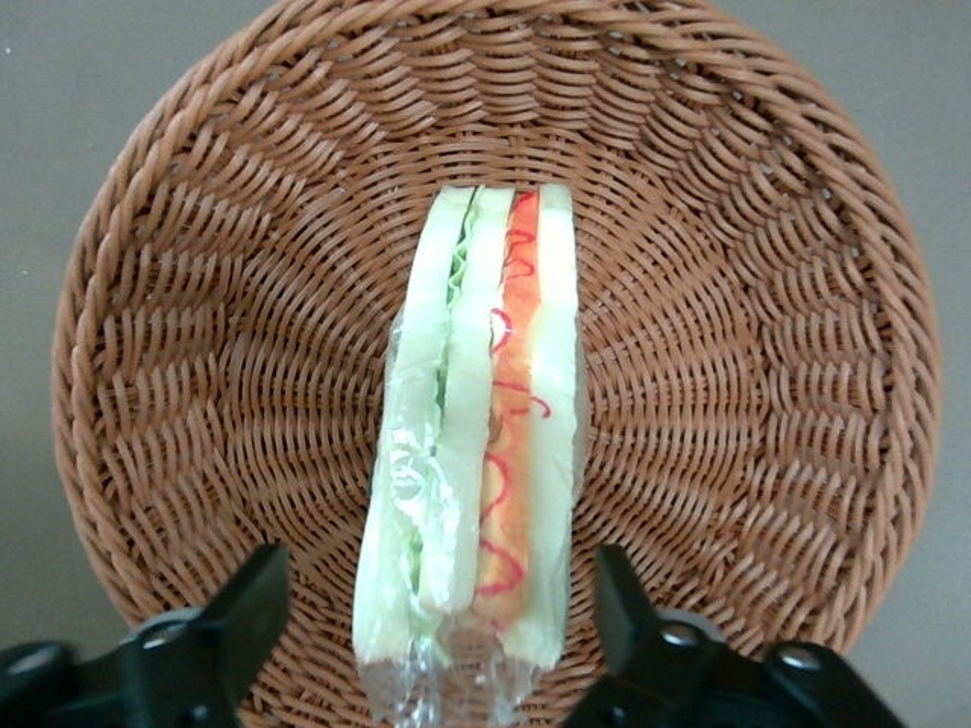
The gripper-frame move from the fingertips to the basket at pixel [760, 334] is 12 cm right, 6 cm up and 8 cm forward.
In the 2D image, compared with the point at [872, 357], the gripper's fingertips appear lower.
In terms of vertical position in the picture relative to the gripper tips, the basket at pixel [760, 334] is further up.
